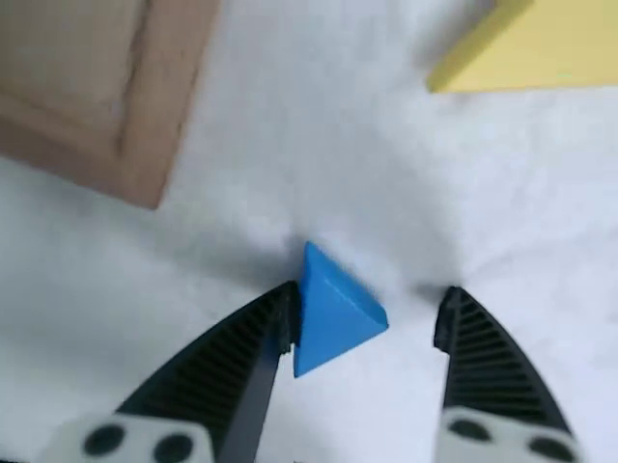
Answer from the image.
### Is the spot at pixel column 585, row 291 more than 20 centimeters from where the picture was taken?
No

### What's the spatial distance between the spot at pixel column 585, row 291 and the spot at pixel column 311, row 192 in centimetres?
Around 8.1 centimeters.

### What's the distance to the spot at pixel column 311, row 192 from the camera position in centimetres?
That's 10.1 centimeters.

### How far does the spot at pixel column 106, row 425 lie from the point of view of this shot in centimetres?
That's 7.5 centimeters.

